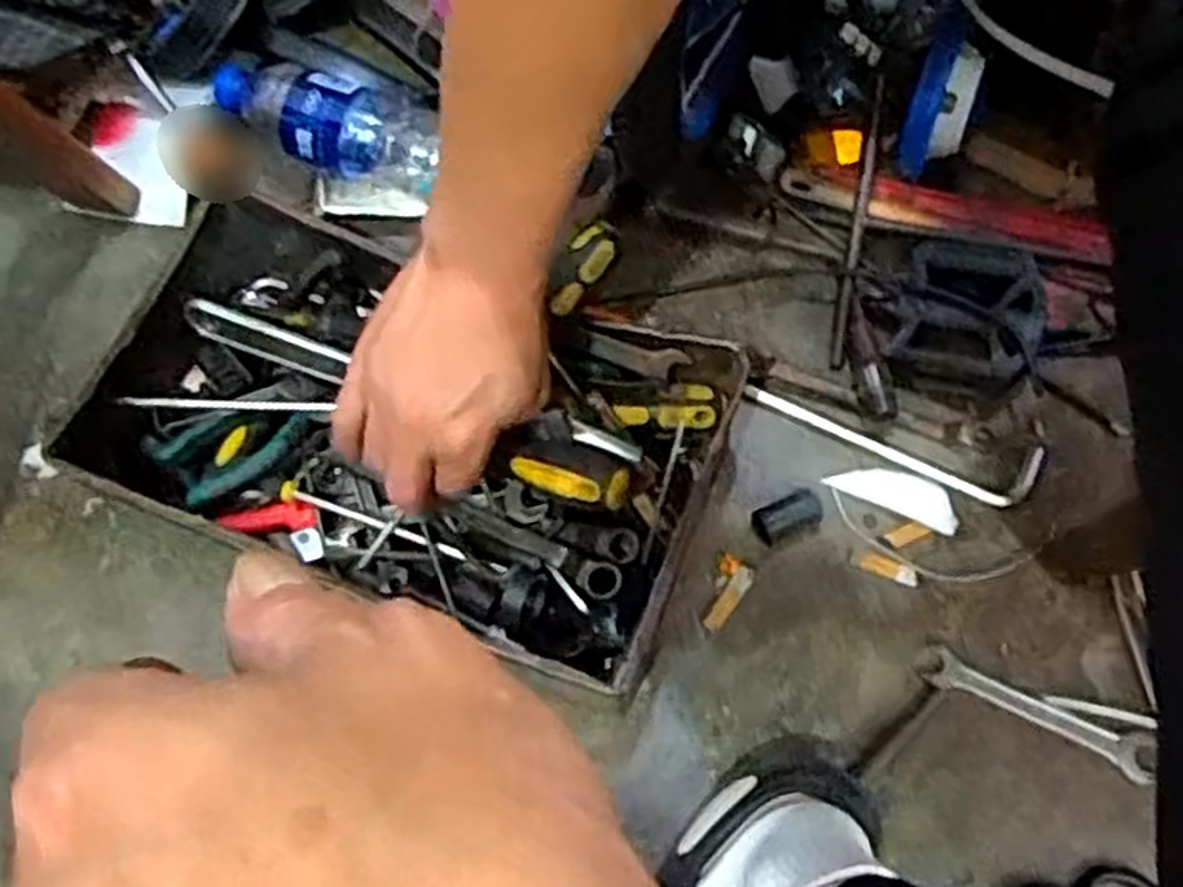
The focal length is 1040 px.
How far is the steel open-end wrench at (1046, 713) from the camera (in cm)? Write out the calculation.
Opposite edges: (928, 648), (1155, 758)
True size across the line of sight: about 15.3 cm
Size in pixels = sqrt((1155 - 928)^2 + (758 - 648)^2) = 252 px
Distance from the camera = focal length * true size / size in pixels = 1040 * 15.3 / 252 = 63.1 cm
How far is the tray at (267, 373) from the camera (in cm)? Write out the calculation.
Opposite edges: (130, 337), (686, 548)
True size across the line of sight: about 36.8 cm
Size in pixels = sqrt((686 - 130)^2 + (548 - 337)^2) = 595 px
Distance from the camera = focal length * true size / size in pixels = 1040 * 36.8 / 595 = 64.3 cm
